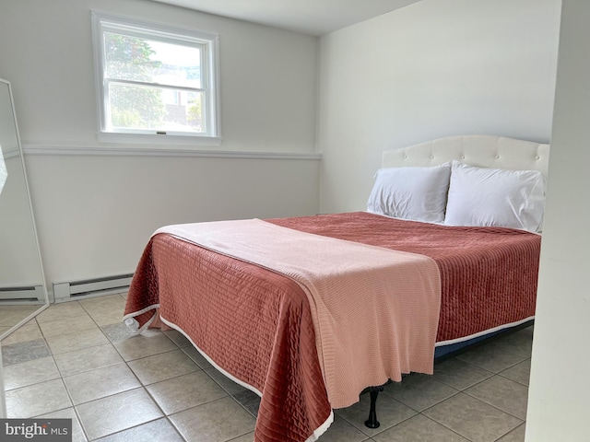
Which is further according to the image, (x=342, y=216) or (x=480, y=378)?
(x=342, y=216)

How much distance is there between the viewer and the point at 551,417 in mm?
616

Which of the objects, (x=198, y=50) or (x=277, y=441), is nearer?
(x=277, y=441)

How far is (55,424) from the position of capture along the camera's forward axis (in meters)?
1.64

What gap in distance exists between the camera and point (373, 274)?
1585mm

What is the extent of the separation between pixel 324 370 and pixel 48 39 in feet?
9.91

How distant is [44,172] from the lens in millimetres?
3051

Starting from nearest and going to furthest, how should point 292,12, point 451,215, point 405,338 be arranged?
point 405,338
point 451,215
point 292,12

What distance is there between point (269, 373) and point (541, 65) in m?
2.53

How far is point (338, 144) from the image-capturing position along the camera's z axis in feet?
13.8

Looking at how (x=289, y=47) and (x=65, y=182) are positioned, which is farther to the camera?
(x=289, y=47)

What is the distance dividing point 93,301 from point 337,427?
7.45 feet

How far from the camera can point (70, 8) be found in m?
3.05

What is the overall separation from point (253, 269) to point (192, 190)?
2197mm

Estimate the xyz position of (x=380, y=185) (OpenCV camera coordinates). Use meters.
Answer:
(0.67, -0.28, 3.32)

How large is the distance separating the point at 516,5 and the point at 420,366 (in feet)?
7.94

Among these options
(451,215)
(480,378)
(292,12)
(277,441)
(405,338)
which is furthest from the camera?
(292,12)

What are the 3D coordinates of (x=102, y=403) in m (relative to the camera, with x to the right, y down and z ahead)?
(-0.82, 0.78, 1.81)

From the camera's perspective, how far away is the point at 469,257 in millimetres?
1920

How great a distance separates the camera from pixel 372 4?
3.37 m

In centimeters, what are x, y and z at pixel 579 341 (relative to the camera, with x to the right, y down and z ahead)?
(39, 16, 58)

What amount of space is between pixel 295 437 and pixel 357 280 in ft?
1.84

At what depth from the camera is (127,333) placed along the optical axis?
256cm
